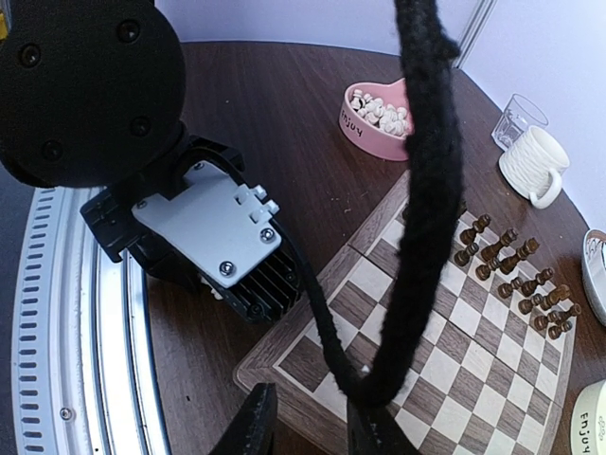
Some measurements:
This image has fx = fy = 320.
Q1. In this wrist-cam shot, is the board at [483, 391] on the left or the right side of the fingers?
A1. Right

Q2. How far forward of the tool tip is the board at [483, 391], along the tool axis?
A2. 8.3 cm

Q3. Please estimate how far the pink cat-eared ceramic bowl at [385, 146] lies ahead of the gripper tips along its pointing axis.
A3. 32.1 cm

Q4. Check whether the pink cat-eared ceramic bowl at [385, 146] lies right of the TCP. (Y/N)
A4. Y

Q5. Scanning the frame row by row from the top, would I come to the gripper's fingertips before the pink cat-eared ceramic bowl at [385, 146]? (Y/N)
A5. N

